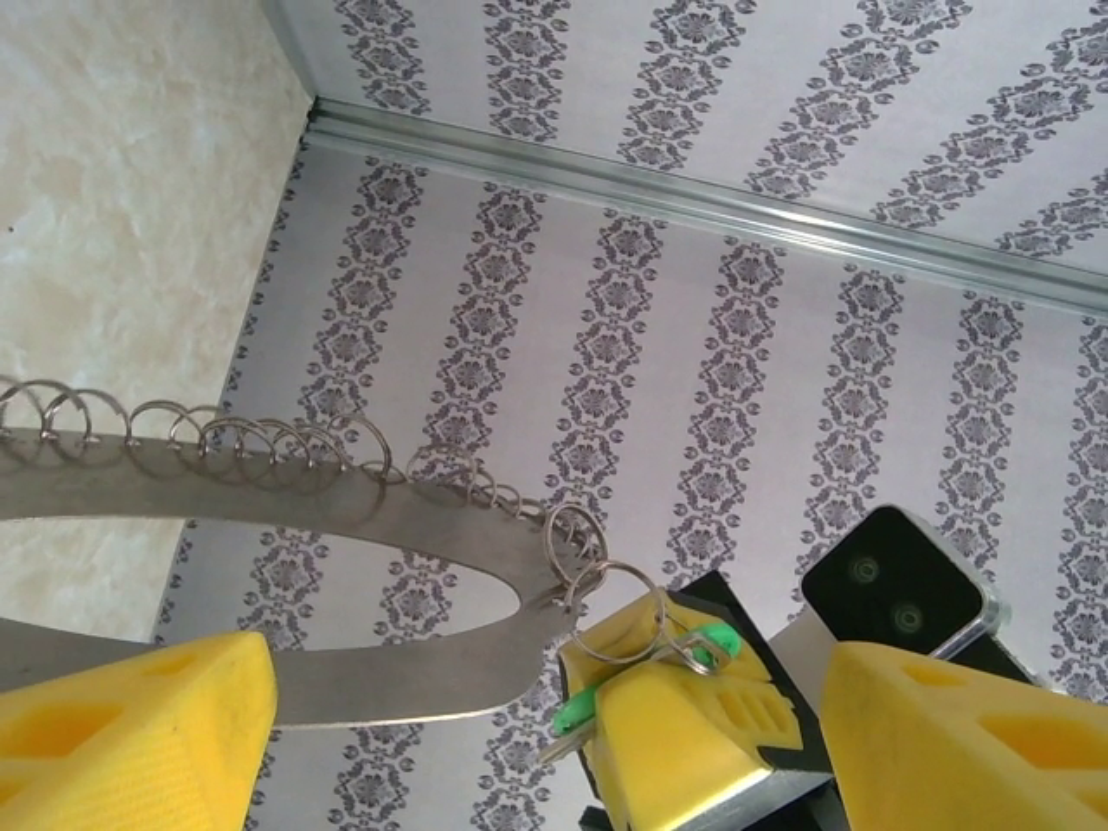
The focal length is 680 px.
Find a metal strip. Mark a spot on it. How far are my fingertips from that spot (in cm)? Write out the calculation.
Where the fingertips would meet: pixel (548, 669), depth: about 9.4 cm
Metal strip: pixel (670, 198), depth: about 73.1 cm
Forward = object depth - fingertip depth = 73.1 - 9.4 = 63.7 cm
Right of the fingertips: about 13.7 cm
Down from the fingertips: about -27.4 cm
Distance = sqrt(forward^2 + right^2 + down^2) = sqrt(63.7^2 + 13.7^2 + (-27.4)^2) = 70.7 cm
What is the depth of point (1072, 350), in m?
0.735
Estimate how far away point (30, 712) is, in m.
0.070
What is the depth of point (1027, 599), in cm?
69.4
